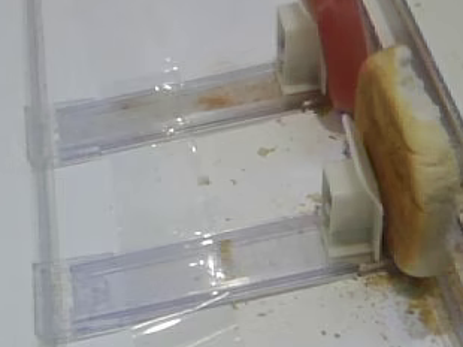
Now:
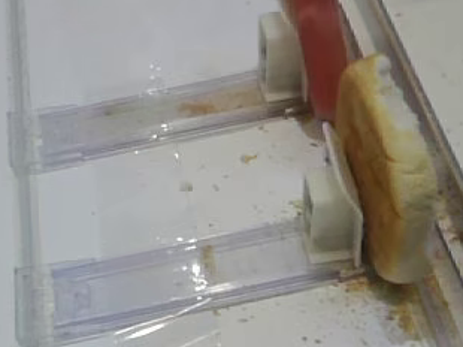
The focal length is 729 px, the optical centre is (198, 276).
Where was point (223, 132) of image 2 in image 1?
[240, 125]
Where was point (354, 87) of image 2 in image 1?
[374, 79]
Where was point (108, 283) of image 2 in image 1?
[126, 277]
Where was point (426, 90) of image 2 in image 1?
[446, 81]
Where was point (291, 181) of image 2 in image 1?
[310, 174]
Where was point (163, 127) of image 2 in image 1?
[180, 121]
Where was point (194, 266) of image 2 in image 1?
[210, 261]
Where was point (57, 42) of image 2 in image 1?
[74, 36]
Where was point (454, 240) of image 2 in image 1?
out of view
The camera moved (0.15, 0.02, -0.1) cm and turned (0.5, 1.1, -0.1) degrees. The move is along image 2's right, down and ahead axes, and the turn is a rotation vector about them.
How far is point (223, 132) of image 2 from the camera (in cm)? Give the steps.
Match in image 1: (240, 125)
Lens distortion: small
With the camera's turn undone = (240, 125) rotated by (-0.5, -1.1, 0.1) degrees = (226, 132)
Parallax in x = 226 - 223 = 3 px, too small to triangulate
Estimated depth: about 37.3 cm
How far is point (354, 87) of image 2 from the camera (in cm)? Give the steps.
Match in image 1: (374, 79)
Lens distortion: small
With the camera's turn undone = (374, 79) rotated by (-0.5, -1.1, 0.1) degrees = (359, 87)
Parallax in x = 359 - 354 = 5 px, too small to triangulate
Estimated depth: about 27.4 cm
